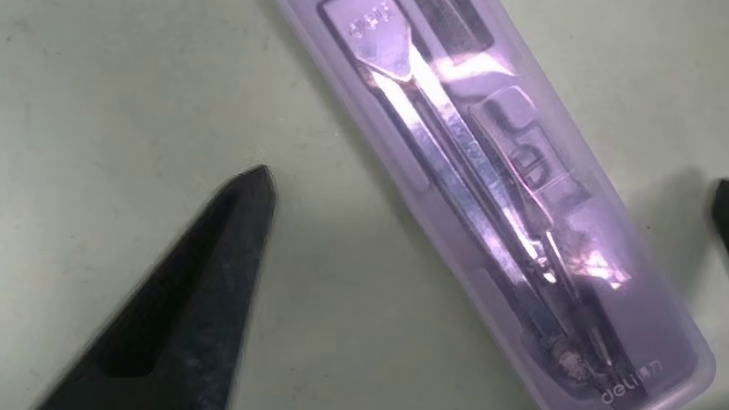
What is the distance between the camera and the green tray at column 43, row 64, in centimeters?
roughly 13.3 cm
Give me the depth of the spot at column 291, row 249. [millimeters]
roughly 130 mm
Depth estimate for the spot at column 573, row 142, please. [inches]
roughly 4.4 in
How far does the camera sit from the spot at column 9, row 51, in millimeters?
roughly 133 mm
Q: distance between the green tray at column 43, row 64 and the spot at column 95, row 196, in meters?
roughly 0.029 m
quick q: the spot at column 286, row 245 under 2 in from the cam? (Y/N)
N
